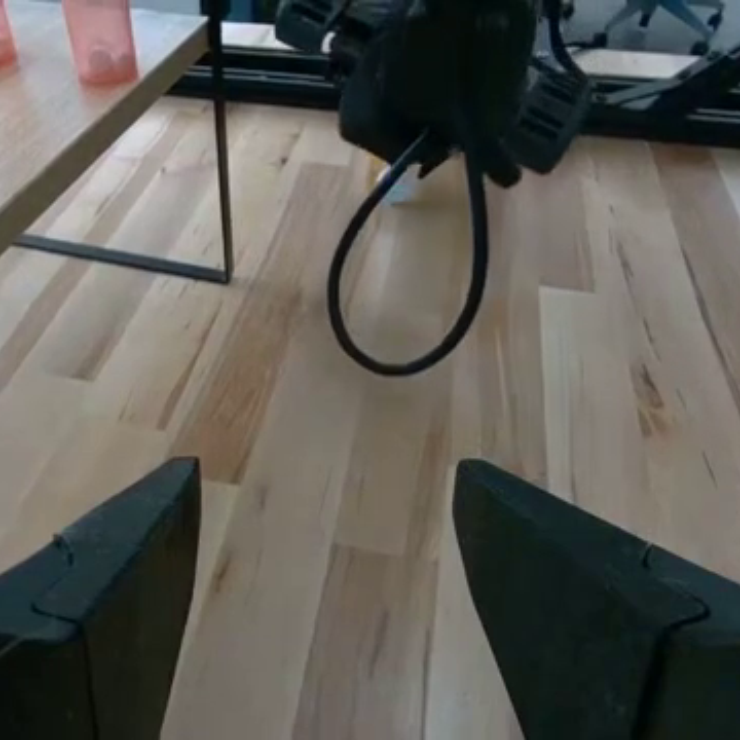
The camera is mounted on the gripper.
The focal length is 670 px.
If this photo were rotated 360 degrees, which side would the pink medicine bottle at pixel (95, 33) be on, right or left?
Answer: left
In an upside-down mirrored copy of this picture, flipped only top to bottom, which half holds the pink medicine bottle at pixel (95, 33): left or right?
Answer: left
